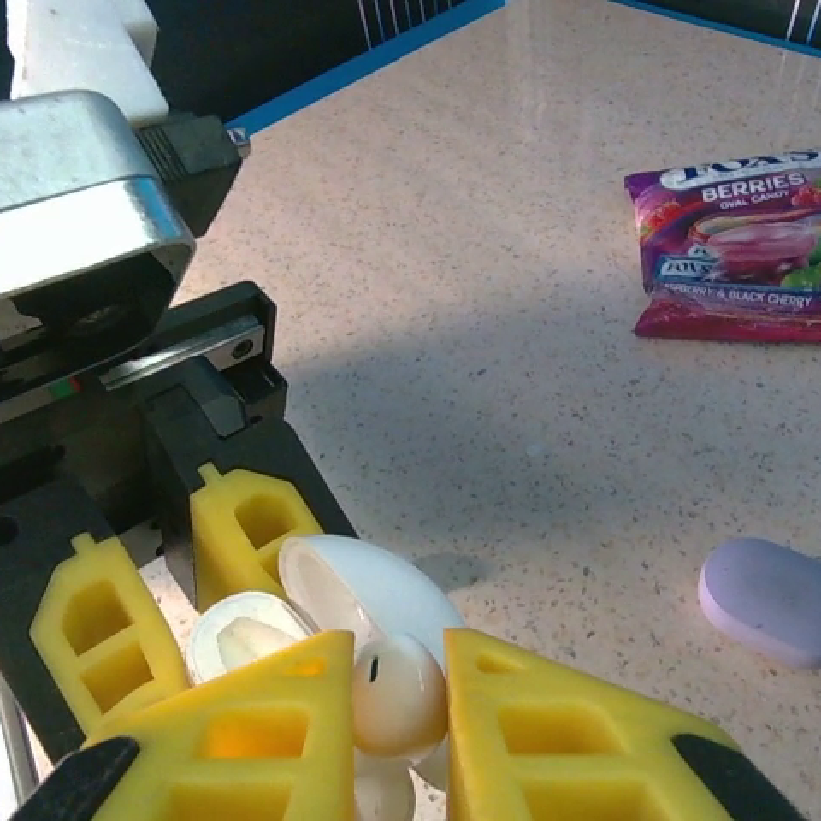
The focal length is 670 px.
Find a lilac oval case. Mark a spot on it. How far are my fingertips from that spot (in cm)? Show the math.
Where the fingertips would meet: pixel (400, 666), depth ≈ 9.3 cm
Lilac oval case: pixel (777, 599), depth ≈ 25.8 cm
Ahead = object depth - fingertip depth = 25.8 - 9.3 = 16.5 cm
Right of the fingertips ≈ 14.9 cm
Down from the fingertips ≈ 3.6 cm
Straight-line distance = √(ahead² + right² + down²) = √(16.5² + 14.9² + 3.6²) = 22.5 cm
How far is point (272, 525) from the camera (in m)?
0.136
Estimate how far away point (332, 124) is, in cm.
62.3
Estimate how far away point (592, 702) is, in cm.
7.0
